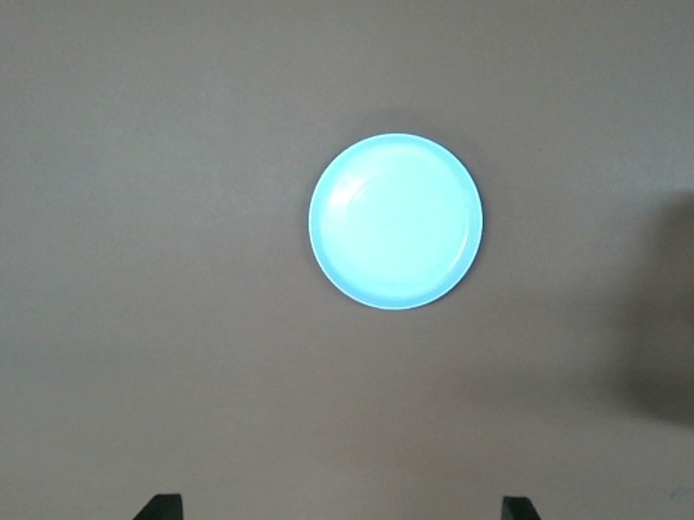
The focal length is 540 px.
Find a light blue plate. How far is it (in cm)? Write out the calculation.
Pixel: (397, 223)
Edges: (395, 134), (395, 309)
Apparent size = 309 - 134 = 175 px
True size ≈ 18.7 cm
Depth = focal length * true size / apparent size = 540 * 18.7 / 175 = 57.7 cm
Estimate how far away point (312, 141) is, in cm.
58.7
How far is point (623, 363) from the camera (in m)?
0.60
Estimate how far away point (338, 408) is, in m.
0.64
